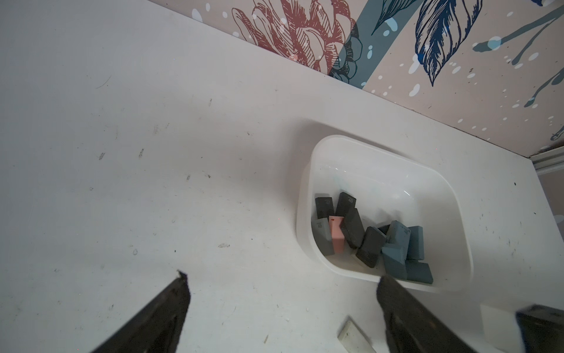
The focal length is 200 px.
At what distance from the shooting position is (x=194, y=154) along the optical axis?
269 mm

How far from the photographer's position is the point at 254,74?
1.146 feet

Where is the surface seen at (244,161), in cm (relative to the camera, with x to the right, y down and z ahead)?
(-5.3, -1.5, 28.6)

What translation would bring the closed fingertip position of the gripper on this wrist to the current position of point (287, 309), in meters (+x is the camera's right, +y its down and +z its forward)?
(0.008, 0.104, 0.143)

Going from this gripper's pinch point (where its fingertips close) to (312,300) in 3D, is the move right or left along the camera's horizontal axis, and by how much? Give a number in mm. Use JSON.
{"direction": "right", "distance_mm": 40}

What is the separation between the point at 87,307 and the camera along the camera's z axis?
7.43 inches

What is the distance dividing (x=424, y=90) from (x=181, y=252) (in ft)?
1.842

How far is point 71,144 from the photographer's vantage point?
23.1cm

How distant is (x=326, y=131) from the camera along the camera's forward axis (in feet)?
1.158

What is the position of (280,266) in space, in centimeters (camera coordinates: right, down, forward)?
(0.0, 11.3, 25.3)

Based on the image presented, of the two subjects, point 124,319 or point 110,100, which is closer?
point 124,319

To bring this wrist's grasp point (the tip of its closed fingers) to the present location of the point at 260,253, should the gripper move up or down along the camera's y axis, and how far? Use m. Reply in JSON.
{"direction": "down", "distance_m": 0.045}

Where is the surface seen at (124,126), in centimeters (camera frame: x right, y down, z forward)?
(-20.1, -5.6, 25.5)

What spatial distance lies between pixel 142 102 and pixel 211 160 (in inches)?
4.75

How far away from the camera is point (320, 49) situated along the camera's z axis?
40.4 cm

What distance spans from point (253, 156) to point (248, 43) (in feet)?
0.717

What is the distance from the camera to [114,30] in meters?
0.298

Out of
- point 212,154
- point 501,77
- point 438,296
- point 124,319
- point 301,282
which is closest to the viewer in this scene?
point 124,319

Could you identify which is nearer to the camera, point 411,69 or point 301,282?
point 301,282

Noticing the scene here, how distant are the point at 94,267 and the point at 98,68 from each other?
0.242 metres

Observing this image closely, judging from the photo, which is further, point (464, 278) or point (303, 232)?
point (464, 278)

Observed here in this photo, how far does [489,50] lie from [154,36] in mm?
603

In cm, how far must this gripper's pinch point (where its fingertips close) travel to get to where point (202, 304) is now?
17.0

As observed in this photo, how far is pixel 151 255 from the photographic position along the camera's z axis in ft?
0.712

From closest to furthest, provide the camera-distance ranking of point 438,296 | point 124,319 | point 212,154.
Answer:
point 124,319, point 212,154, point 438,296

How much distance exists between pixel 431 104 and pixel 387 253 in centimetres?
39.5

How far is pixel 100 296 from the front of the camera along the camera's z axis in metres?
0.194
